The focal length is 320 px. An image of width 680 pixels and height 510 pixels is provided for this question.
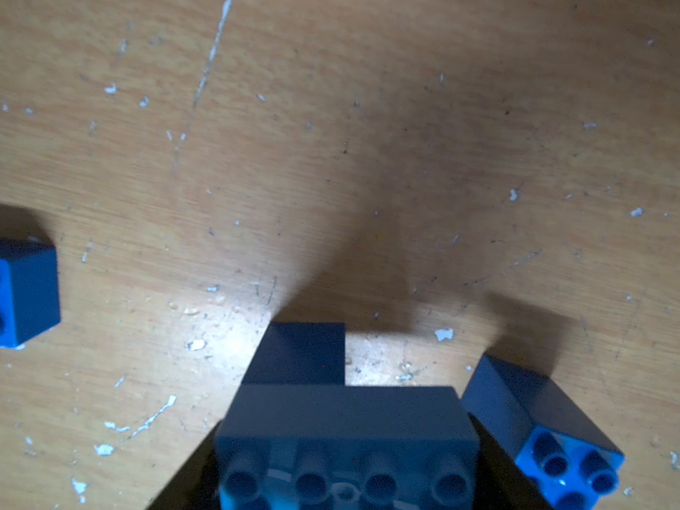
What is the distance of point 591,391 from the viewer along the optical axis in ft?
0.451

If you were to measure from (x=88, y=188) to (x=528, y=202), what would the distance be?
163 millimetres

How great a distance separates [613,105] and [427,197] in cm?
6.8

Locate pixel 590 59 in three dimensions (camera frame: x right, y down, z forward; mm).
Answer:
(84, -61, 108)

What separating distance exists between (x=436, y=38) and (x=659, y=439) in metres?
0.182

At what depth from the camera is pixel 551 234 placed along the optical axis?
4.79 inches

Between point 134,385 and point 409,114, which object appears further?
point 134,385

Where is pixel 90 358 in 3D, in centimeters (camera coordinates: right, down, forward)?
(-10.6, 4.1, 13.5)

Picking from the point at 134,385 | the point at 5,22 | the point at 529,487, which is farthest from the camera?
the point at 134,385

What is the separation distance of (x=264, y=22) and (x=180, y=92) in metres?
0.036

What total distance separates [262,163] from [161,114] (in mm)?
39

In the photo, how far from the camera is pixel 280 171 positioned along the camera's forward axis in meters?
0.116

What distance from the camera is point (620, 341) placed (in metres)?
0.132

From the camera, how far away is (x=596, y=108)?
11.1 cm

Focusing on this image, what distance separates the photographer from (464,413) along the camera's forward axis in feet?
0.234

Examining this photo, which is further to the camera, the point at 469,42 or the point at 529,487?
the point at 469,42

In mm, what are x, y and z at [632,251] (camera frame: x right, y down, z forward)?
(110, -1, 123)

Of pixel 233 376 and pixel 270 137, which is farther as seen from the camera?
pixel 233 376

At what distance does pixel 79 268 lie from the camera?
12.6 centimetres

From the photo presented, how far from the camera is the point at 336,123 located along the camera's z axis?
0.113 meters

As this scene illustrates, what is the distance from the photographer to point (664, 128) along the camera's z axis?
113 mm

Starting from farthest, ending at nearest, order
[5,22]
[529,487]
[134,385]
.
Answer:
[134,385], [5,22], [529,487]

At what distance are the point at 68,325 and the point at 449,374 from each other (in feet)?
0.523
